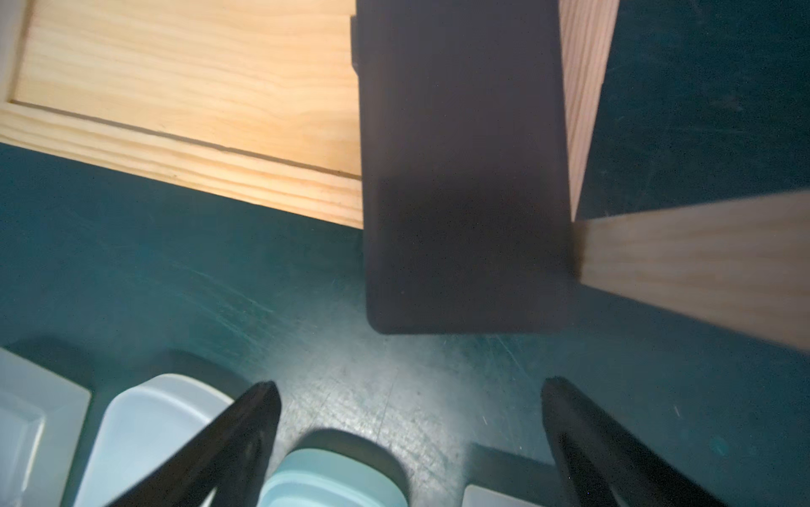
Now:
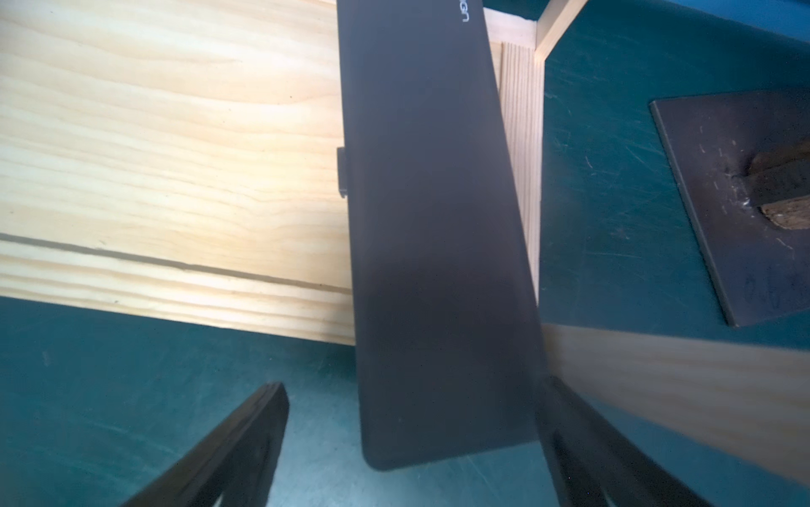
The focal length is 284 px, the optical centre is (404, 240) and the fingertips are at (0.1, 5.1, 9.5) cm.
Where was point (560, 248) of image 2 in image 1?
[632, 123]
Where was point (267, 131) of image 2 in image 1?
[289, 13]
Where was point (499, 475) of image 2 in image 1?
[526, 353]
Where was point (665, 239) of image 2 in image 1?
[803, 109]
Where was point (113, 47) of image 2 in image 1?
out of view
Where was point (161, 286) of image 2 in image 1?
[207, 164]
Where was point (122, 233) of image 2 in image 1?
[175, 118]
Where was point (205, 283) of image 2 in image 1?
[239, 164]
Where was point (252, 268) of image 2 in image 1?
[278, 153]
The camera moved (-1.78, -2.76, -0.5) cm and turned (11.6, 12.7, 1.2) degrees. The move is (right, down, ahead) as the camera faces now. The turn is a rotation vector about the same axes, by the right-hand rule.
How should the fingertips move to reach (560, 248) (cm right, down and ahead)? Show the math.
In image 1: (632, 123)
Lens distortion: small, but non-square pixels can throw off triangulation
Depth by eye ≈ 17.0 cm
Right of the camera = (x - centre x) * depth / focal length = (560 - 404) * 17.0 / 284 = 9.3 cm
Down from the camera = (y - centre y) * depth / focal length = (248 - 240) * 17.0 / 284 = 0.5 cm
From the fingertips = (right, down, depth) - fingertips = (9.3, 0.5, 17.0) - (0.1, 5.1, 9.5) = (9.2, -4.6, 7.5) cm
Would closing now pinch that exact spot? no
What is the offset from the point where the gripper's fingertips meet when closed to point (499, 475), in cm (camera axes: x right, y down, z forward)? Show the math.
In image 1: (526, 353)
Lens distortion: small, but non-square pixels can throw off triangulation
Depth by eye ≈ 14.0 cm
Right of the camera ≈ 4.7 cm
Down from the camera ≈ 10.8 cm
From the fingertips = (right, down, depth) - fingertips = (4.7, 10.8, 14.0) - (0.1, 5.1, 9.5) = (4.6, 5.7, 4.5) cm
Would closing now pinch that exact spot? no
